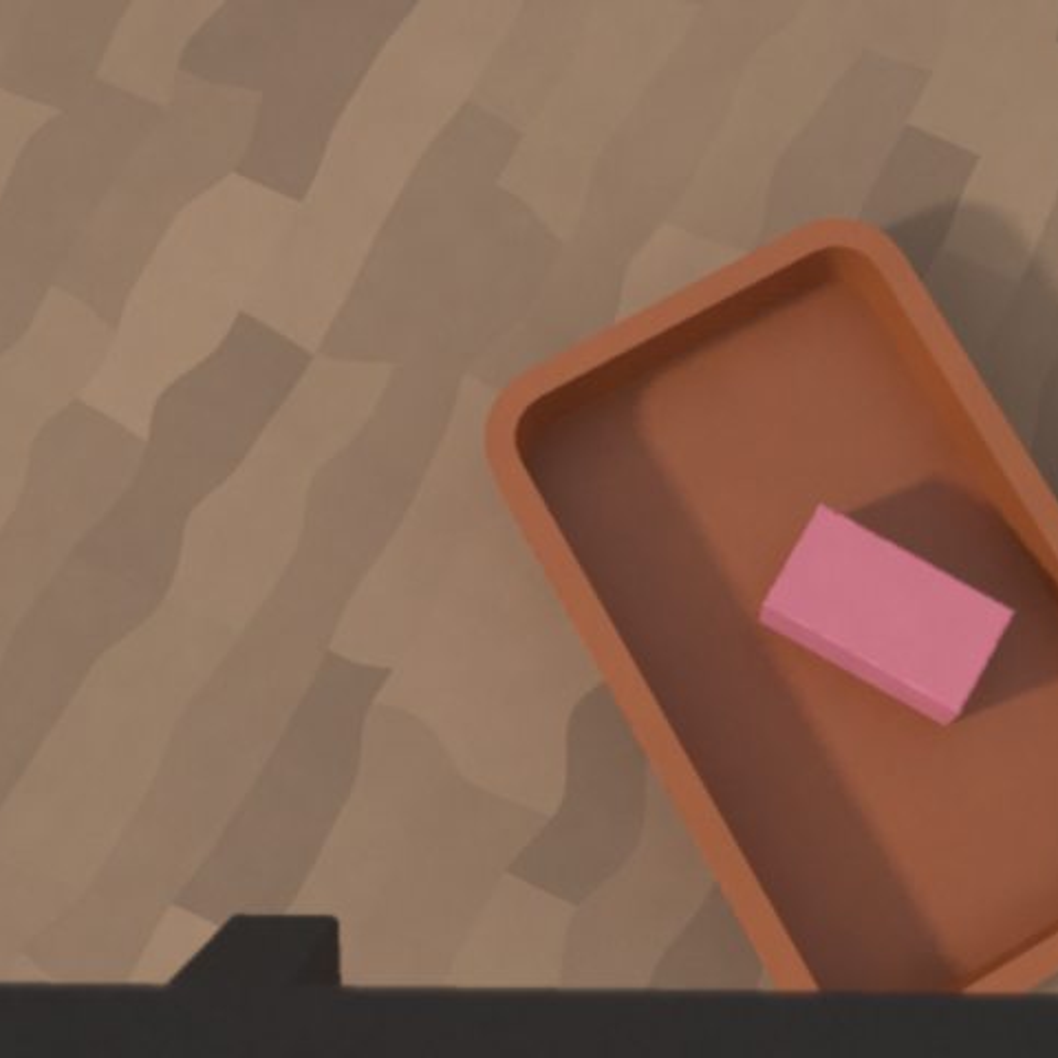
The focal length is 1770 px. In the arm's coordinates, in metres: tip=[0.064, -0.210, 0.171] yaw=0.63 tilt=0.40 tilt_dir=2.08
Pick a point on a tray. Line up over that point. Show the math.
Tray: at (792, 737)
Going straight down, the gripper lands at: (789, 954)
Offset right in the picture ~ 0.001 m
Offset up in the picture ~ 0.042 m
Picture right, in the arm's axes = (cos(yaw), sin(yaw)) = (cos(0.63), sin(0.63)) = (0.808, 0.589)
Picture up, in the arm's axes = (-sin(yaw), cos(yaw)) = (-0.589, 0.808)
Move = offset right * picture right + offset up * picture up = 0.001 * (0.808, 0.589) + 0.042 * (-0.589, 0.808) = (-0.024, 0.035) m
Target = tip + move = (0.064, -0.210) + (-0.024, 0.035) = (0.040, -0.175) m
Distance to move = sqrt((-0.024)**2 + 0.035**2) = 0.042 m
Lined up before moving (within 0.02 m)? 0.042 >= 0.02, so no
